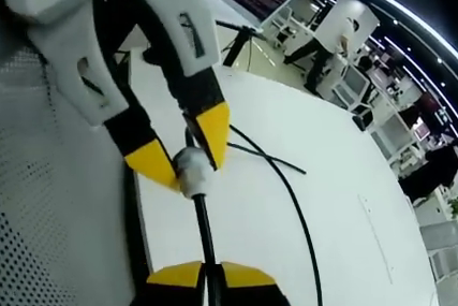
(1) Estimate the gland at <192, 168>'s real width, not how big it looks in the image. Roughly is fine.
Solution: 2 centimetres
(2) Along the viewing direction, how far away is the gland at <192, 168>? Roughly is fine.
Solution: 14 centimetres
